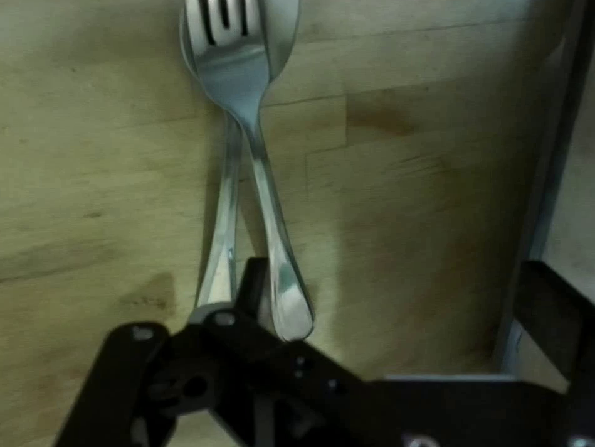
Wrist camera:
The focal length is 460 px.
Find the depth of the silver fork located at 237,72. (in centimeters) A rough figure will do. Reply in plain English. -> Maybe 17 cm.
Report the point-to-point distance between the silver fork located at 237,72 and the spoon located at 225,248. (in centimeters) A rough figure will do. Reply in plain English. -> About 8 cm apart.
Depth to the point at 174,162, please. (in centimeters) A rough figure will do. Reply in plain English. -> Maybe 18 cm.
